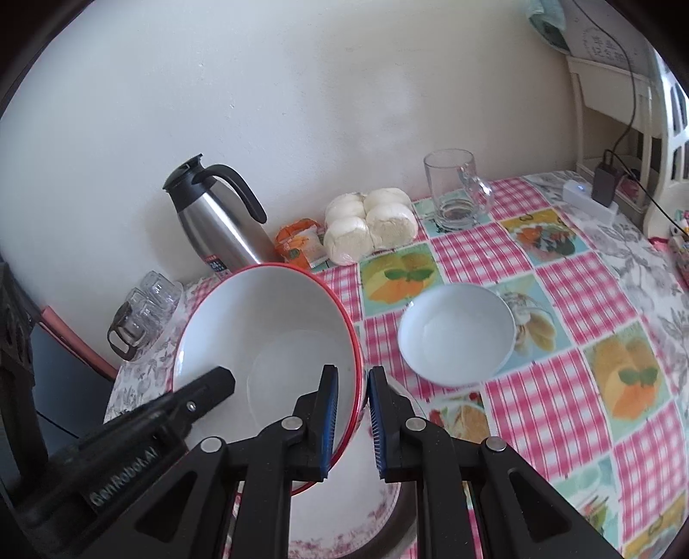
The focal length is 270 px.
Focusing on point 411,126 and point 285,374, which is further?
point 411,126

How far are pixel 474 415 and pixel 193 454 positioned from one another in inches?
9.79

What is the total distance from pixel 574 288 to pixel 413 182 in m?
0.379

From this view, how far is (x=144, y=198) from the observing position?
1.564 feet

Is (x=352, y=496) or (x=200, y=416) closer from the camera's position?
(x=200, y=416)

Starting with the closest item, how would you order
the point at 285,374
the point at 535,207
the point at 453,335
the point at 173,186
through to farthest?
the point at 285,374, the point at 453,335, the point at 173,186, the point at 535,207

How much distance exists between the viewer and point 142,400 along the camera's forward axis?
42.6 centimetres

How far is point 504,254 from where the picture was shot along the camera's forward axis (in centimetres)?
32.7

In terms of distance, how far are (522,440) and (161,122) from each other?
2.568 ft

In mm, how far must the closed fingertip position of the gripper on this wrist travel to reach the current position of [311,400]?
37

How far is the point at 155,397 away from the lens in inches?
16.35

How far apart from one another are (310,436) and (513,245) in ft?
1.258

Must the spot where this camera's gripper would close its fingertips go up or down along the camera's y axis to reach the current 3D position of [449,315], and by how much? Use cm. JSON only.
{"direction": "up", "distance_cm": 2.3}

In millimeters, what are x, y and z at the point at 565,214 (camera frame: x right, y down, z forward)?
(373, -153, 325)

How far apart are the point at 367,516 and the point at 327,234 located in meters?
0.371

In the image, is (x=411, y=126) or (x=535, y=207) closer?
(x=535, y=207)

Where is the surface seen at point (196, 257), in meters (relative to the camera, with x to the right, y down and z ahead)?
(-0.410, -0.122, 0.621)

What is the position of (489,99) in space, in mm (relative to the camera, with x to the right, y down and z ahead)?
(278, -404, 352)

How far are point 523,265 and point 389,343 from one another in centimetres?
21.5

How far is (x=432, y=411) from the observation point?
9.68 inches

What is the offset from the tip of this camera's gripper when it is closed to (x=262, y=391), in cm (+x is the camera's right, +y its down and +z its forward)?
(-5.9, 2.3, 3.5)

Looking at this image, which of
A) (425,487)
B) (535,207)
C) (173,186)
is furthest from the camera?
(535,207)

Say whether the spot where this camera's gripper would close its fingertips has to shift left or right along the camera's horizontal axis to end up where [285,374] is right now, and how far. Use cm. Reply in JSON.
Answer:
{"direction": "left", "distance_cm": 4.3}

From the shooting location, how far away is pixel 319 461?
67 mm

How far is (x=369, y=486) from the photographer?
0.647 ft

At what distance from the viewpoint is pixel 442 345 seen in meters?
0.259

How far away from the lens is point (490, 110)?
368 mm
